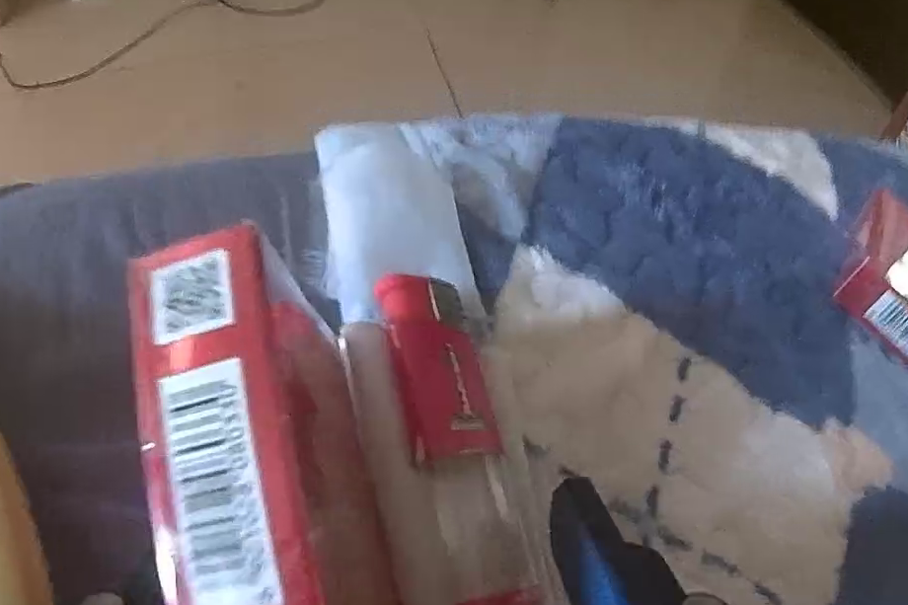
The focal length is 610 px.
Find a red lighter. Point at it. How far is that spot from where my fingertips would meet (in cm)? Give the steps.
Where the fingertips would meet: pixel (398, 497), depth ~ 13.1 cm
Red lighter: pixel (446, 379), depth ~ 12.3 cm
Ahead = object depth - fingertip depth = 12.3 - 13.1 = -0.8 cm
Right of the fingertips ~ 1.0 cm
Down from the fingertips ~ -2.7 cm
Distance = sqrt(ahead**2 + right**2 + down**2) = sqrt((-0.8)**2 + 1.0**2 + (-2.7)**2) = 3.0 cm
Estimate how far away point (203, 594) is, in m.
0.072
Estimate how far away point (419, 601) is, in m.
0.106
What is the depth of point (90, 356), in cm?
13.8
